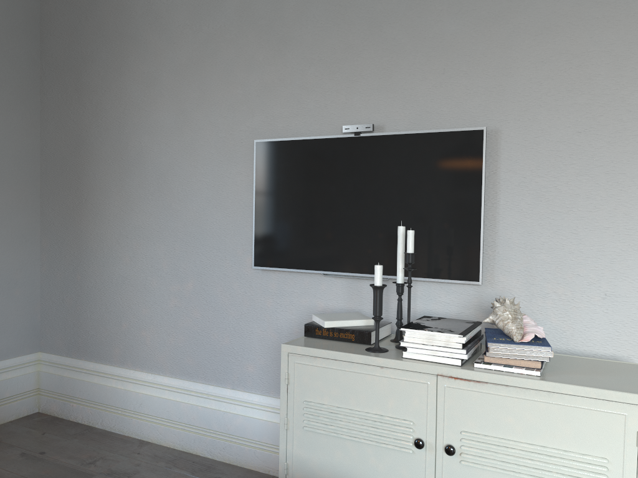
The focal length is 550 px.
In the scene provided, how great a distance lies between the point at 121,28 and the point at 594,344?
277cm

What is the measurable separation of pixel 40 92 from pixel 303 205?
197 centimetres

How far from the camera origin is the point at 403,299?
2.32 m

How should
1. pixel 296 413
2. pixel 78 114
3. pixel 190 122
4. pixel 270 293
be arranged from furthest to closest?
pixel 78 114 > pixel 190 122 > pixel 270 293 > pixel 296 413

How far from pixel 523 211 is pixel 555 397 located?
2.50 ft

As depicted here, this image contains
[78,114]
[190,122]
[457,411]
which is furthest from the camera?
[78,114]

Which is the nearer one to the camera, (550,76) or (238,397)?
(550,76)

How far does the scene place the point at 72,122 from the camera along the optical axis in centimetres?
322

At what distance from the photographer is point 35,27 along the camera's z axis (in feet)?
10.9

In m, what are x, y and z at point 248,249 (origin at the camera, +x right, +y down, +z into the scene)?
(-0.34, 0.07, 2.68)

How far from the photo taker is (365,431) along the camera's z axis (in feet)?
6.07

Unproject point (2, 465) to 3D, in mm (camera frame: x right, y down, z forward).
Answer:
(-1513, 1102, 2639)

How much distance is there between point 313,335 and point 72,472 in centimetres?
143

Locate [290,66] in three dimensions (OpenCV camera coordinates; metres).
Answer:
(-0.13, -0.78, 2.54)

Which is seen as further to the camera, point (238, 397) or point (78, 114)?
point (78, 114)

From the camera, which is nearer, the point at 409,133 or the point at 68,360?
the point at 409,133

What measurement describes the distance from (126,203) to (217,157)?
67cm

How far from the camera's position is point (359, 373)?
1852 mm

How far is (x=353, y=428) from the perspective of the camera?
1868mm

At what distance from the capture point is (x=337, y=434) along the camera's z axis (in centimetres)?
189

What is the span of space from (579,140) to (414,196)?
0.64 m

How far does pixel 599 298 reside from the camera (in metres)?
1.98

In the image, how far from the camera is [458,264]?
217 centimetres
